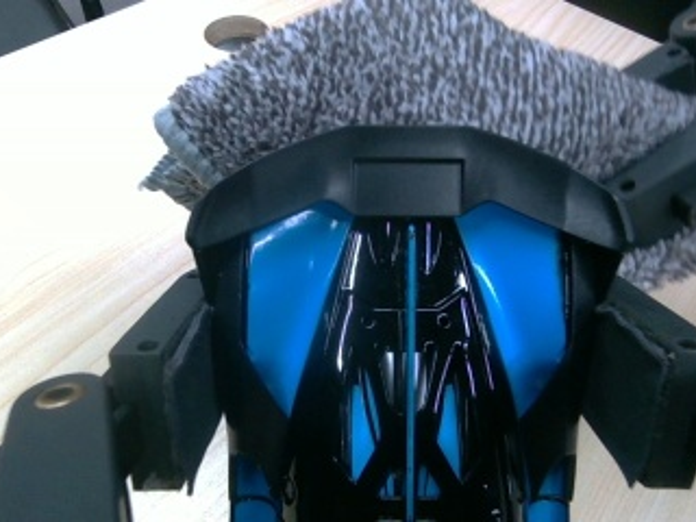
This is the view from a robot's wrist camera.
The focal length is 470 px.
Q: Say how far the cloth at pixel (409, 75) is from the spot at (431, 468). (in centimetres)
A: Approximately 7.7 cm.
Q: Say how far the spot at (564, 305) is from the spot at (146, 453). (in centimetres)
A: Approximately 6.7 cm.
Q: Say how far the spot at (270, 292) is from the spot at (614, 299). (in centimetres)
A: Approximately 5.6 cm.
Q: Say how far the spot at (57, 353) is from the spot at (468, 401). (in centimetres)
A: Approximately 20.4 cm.
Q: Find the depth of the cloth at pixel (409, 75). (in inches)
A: 3.9 in from the camera.
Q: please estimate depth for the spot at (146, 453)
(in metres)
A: 0.067 m or so.
